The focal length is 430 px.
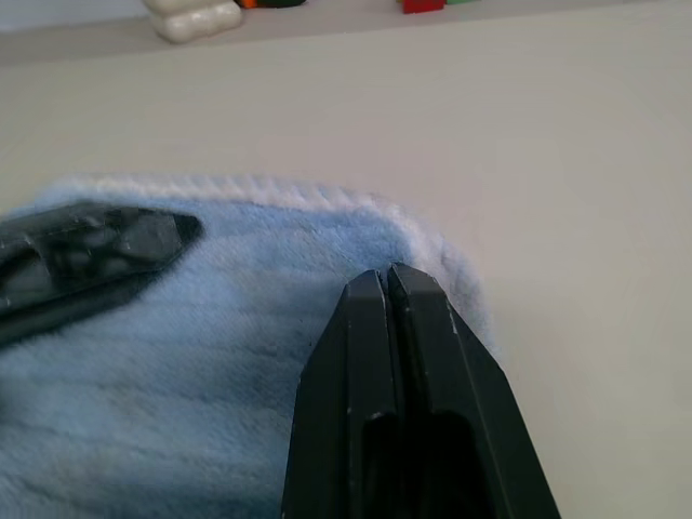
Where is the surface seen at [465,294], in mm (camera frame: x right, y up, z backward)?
(30, -8, -105)

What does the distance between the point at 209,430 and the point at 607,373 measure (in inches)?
3.76

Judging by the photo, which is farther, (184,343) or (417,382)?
(184,343)

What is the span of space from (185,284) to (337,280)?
0.136 ft

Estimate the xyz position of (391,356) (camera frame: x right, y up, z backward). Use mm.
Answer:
(8, -15, -68)

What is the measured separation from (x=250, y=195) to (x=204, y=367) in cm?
5.4

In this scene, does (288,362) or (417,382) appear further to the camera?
(288,362)

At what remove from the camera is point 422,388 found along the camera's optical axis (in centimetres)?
6.1

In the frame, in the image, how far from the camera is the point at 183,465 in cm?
8.1

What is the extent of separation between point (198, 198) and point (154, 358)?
51 millimetres

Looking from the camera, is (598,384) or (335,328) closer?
(335,328)

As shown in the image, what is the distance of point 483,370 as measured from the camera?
6.5cm

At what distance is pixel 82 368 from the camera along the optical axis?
0.100 metres

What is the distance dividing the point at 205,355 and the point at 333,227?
0.045 metres

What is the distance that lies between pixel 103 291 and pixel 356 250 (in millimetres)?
67

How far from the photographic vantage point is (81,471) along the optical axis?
0.083 m

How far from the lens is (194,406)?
8.9cm

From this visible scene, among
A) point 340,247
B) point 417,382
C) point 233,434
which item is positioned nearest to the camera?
point 417,382

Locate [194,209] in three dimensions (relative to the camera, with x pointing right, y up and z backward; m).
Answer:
(-0.044, 0.015, -0.128)

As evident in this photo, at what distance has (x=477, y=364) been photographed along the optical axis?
0.215 feet

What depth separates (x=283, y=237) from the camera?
118 mm

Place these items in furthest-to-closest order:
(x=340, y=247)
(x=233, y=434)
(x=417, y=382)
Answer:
(x=340, y=247), (x=233, y=434), (x=417, y=382)

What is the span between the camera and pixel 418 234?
0.354ft
